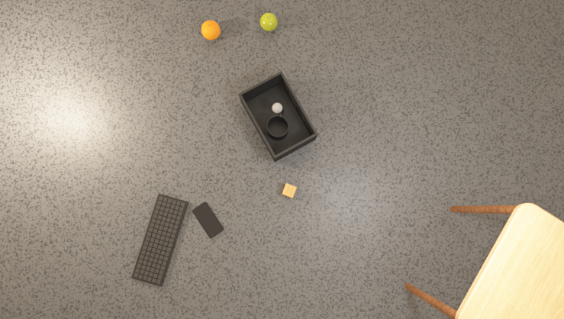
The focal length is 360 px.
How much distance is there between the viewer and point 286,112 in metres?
1.56

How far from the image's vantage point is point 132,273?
147.0 cm

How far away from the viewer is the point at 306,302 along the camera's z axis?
1.46 m

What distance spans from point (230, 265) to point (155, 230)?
1.125ft

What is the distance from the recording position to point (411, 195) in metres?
1.52

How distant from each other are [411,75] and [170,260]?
4.297 ft

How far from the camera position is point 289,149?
1424mm

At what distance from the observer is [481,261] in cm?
148.9

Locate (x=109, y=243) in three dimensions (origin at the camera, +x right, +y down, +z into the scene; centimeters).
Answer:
(-71.4, 34.6, 148.6)

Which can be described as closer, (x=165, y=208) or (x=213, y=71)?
(x=165, y=208)

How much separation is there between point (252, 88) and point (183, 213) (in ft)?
1.93

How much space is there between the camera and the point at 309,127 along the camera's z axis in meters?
1.48

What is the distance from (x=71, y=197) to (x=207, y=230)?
59.0cm

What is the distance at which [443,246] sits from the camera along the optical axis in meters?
1.50

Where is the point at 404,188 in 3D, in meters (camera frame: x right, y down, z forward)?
(0.523, 0.122, 1.527)

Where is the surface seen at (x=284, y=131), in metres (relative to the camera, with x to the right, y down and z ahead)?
(0.010, -0.120, 1.548)

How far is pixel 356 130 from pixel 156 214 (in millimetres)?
920

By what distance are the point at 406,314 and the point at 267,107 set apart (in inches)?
41.01

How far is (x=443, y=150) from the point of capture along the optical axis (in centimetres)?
155.0
